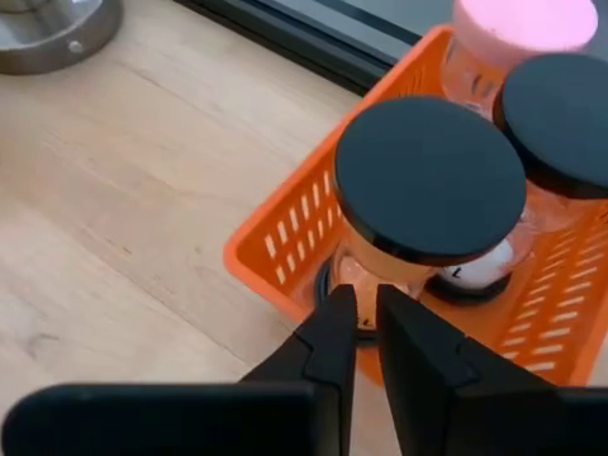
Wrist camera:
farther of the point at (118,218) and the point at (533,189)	point at (118,218)
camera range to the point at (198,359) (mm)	174
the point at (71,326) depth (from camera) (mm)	180
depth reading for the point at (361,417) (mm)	162
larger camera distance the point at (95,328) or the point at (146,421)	point at (95,328)
